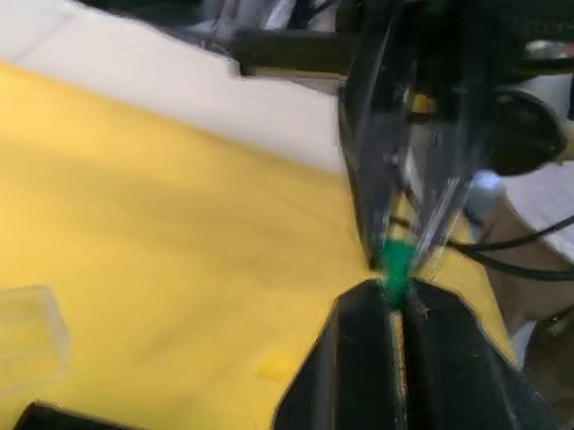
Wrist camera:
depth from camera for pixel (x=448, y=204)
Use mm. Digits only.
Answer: 105
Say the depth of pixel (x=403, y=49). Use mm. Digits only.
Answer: 138
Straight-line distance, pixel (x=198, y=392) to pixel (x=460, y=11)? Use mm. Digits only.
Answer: 198
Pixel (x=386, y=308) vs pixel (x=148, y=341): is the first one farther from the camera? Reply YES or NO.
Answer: NO
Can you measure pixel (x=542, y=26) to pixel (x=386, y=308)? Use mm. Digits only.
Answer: 103
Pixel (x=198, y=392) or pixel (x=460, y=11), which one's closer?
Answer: pixel (x=460, y=11)
